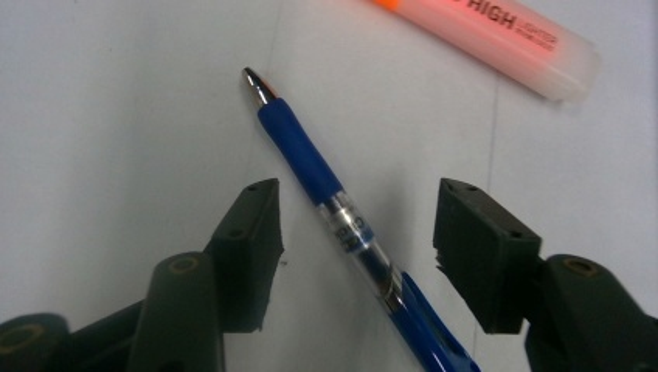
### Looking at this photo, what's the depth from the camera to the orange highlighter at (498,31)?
Around 125 millimetres.

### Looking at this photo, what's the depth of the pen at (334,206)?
Around 114 millimetres.

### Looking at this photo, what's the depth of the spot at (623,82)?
Around 145 millimetres.

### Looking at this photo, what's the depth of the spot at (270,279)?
Around 84 millimetres.

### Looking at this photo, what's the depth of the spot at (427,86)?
Around 134 millimetres.

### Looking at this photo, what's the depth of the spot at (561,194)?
Around 135 millimetres.

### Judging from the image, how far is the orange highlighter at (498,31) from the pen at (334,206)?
Around 90 millimetres.

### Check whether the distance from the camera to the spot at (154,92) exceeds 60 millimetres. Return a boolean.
True

